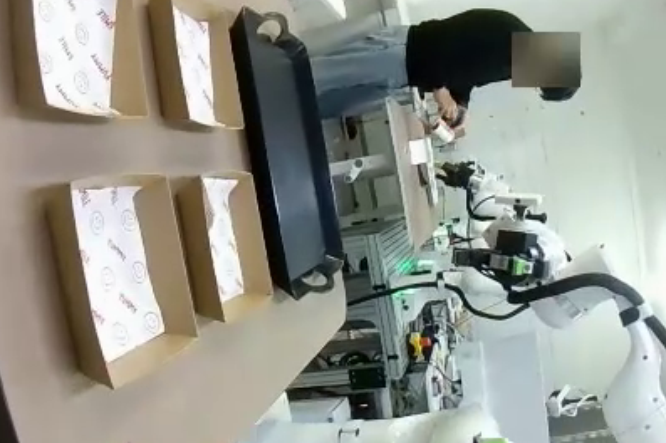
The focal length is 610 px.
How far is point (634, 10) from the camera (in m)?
3.635
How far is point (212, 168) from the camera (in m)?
0.645
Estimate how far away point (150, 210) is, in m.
0.504
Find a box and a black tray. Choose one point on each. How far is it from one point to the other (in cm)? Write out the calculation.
Box: at (155, 220), depth: about 50.7 cm
Black tray: at (289, 158), depth: about 88.5 cm
Offset in the image plane: about 14.9 cm
Depth offset = 88.5 - 50.7 = 37.8 cm
Straight-line distance = sqrt(offset in the image plane^2 + depth offset^2) = sqrt(14.9^2 + 37.8^2) = 40.6 cm
